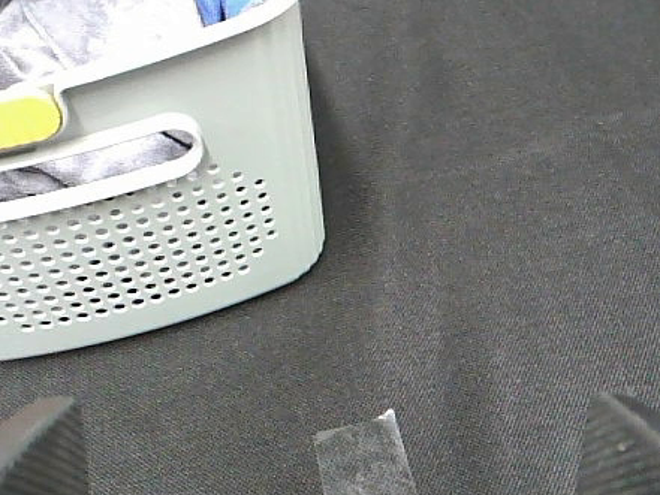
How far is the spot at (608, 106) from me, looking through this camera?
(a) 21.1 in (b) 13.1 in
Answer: a
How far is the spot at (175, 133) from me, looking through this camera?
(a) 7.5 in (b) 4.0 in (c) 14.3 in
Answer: c
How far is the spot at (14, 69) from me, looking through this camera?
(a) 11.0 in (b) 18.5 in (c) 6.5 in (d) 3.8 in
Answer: b
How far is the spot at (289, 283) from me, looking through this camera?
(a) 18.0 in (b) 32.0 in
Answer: a
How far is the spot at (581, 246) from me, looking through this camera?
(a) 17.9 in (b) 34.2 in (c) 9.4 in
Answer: a
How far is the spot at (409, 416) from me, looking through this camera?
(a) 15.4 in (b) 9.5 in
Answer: a
